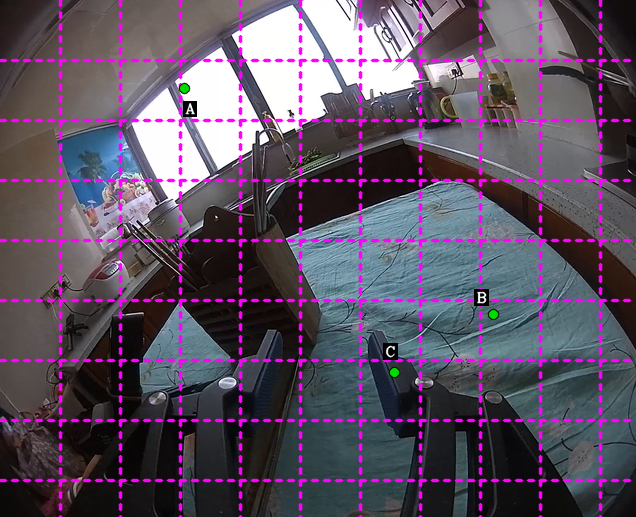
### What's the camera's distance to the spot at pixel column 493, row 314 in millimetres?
199

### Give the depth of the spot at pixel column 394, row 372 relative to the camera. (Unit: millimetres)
83

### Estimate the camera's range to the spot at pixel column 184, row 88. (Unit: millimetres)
1486

